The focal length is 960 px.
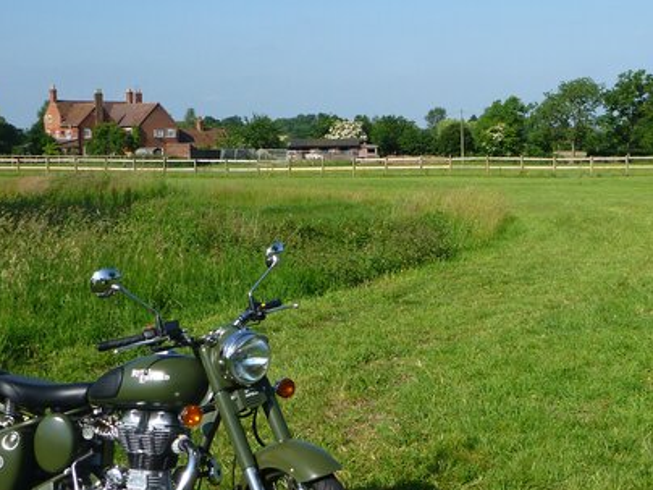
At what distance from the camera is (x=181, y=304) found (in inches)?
447

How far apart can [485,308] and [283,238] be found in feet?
18.1

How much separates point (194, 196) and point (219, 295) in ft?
48.1

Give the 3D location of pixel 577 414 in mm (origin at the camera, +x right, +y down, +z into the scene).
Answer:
(1667, 1126, 6310)

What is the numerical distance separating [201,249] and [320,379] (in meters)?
7.03

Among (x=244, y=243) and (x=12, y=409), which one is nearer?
(x=12, y=409)

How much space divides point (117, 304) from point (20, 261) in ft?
3.98

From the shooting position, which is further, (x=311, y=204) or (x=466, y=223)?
(x=311, y=204)

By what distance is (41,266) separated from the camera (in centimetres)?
1070

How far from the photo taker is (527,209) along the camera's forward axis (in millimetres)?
23281

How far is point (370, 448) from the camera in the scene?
5.92 metres

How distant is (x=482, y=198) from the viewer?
72.8 feet

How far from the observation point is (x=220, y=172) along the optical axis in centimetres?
5372

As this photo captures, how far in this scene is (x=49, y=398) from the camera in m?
4.15

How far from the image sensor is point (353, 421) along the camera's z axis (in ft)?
21.4

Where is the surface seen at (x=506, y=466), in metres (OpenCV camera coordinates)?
(1.02, 1.25, 5.44)

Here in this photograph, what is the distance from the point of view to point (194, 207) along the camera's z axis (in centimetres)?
2062

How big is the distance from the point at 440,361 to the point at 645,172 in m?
43.0

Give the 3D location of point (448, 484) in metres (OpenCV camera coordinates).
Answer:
(0.67, 1.29, 5.26)

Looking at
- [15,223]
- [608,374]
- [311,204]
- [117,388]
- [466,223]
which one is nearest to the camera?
[117,388]

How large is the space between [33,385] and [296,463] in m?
1.23

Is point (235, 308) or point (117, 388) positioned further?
point (235, 308)

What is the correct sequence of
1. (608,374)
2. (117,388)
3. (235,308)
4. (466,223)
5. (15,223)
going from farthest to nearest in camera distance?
1. (466,223)
2. (15,223)
3. (235,308)
4. (608,374)
5. (117,388)
